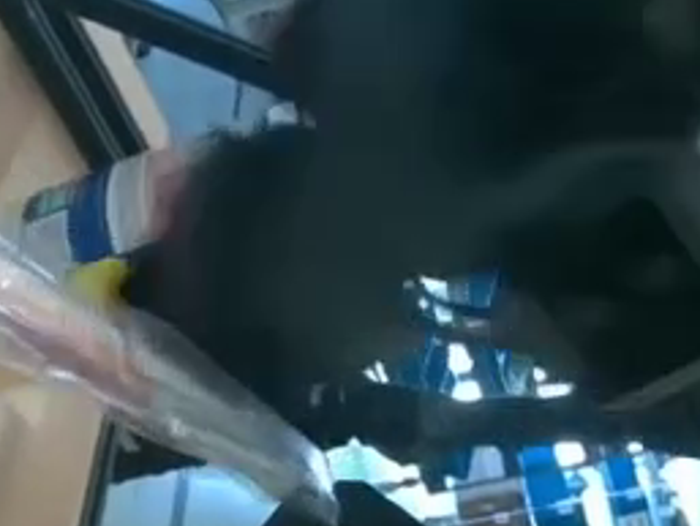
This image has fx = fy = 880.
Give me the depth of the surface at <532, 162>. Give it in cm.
14.0cm
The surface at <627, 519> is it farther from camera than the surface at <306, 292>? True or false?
true
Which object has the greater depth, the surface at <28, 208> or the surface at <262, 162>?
the surface at <28, 208>
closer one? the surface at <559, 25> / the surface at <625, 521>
the surface at <559, 25>
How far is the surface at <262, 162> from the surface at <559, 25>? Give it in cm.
5.1cm
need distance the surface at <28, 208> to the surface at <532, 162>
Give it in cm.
40.2cm
